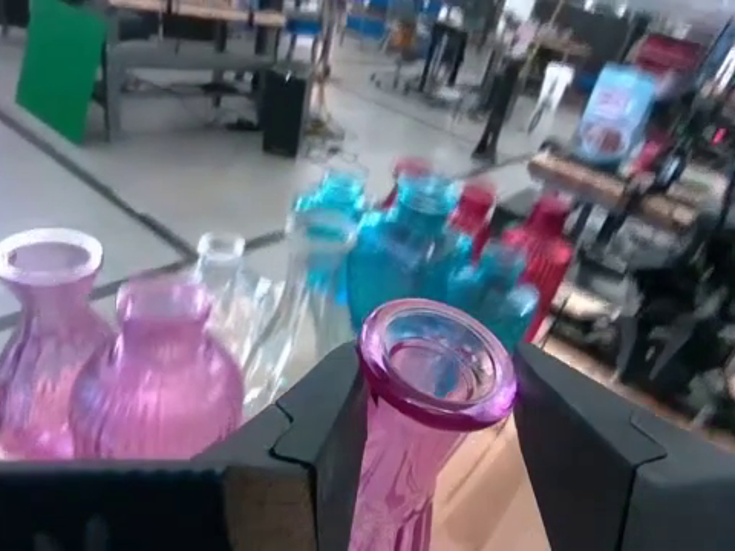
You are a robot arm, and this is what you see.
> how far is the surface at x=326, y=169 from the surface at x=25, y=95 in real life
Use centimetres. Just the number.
189.7
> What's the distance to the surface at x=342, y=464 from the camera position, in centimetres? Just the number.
7.5
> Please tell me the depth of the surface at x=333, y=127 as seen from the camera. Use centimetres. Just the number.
436.4
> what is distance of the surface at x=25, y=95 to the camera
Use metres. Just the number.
3.203
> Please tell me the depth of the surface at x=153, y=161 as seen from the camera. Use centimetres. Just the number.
301.7
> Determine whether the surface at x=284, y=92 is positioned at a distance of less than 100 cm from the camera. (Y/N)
N
